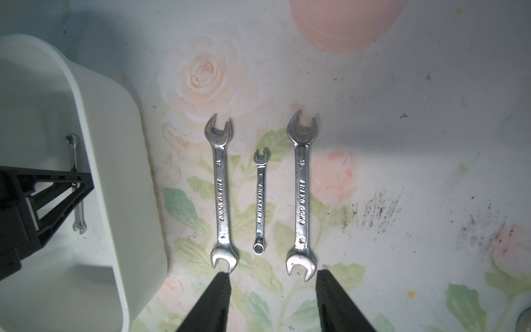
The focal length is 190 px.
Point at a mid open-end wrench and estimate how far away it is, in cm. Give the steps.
Location: (259, 248)
Endpoints: (260, 254), (261, 157)
Size in the image = sqrt((261 - 260)**2 + (254 - 157)**2) = 97 px
Actual size ~ 9.4 cm
Depth = focal length * actual size / size in the image = 190 * 9.4 / 97 = 18.4 cm
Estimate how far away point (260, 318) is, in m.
0.206
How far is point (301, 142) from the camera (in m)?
0.172
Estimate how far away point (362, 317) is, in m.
0.063
